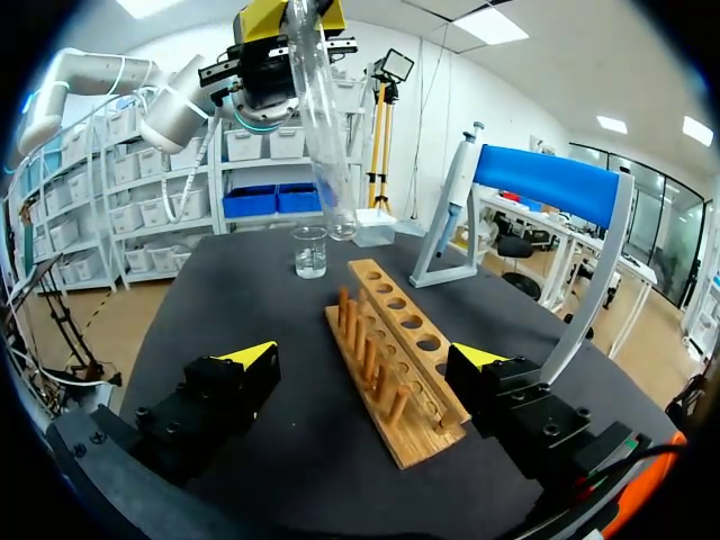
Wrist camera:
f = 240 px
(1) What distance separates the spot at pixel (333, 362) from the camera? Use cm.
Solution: approx. 26.5cm
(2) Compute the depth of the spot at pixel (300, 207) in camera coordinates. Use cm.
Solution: approx. 170.0cm
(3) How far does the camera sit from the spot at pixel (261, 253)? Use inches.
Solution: approx. 20.8in
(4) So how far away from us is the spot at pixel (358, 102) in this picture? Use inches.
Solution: approx. 61.2in
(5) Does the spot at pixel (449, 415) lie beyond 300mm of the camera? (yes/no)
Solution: no
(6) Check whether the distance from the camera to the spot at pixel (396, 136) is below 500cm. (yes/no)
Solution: yes
